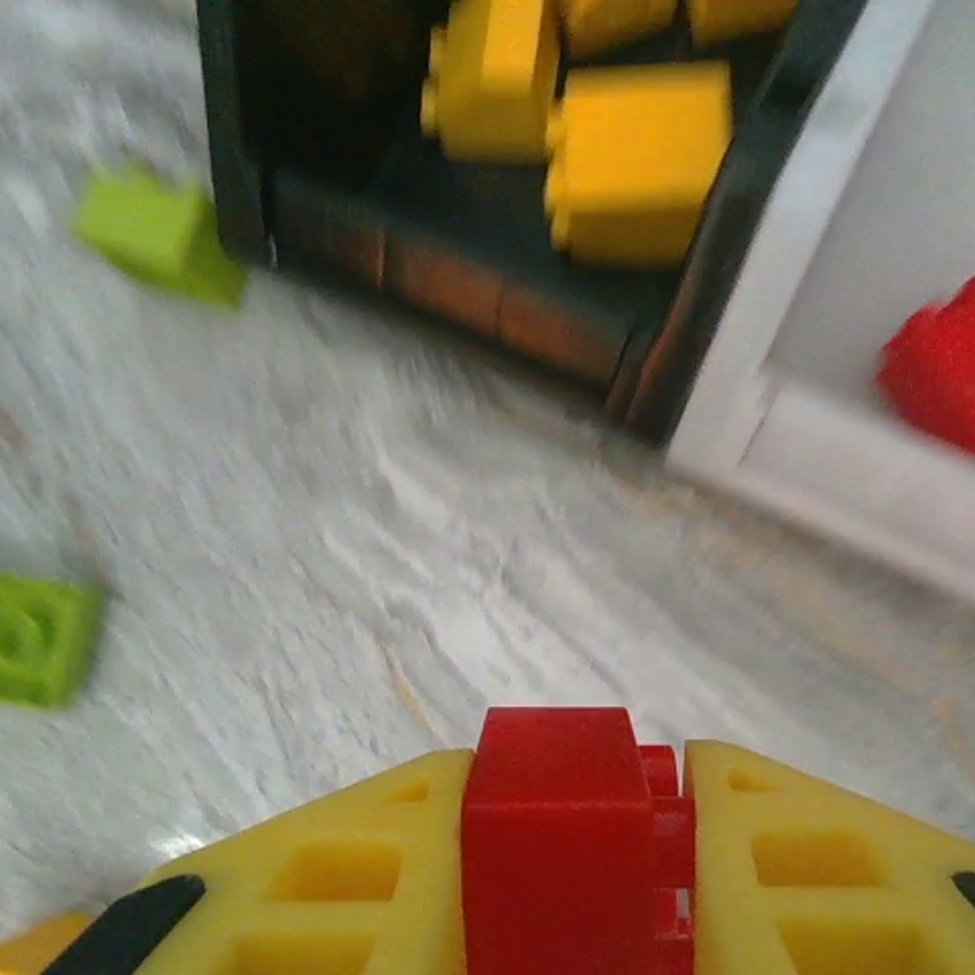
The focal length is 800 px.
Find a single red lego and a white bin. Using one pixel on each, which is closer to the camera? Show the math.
Single red lego: at (549, 795), depth: about 7.2 cm
White bin: at (931, 518), depth: about 16.0 cm
Compare the depths: 7.2 < 16.0
Answer: single red lego
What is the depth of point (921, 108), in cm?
21.5
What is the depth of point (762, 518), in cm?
20.2
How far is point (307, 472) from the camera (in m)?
0.214
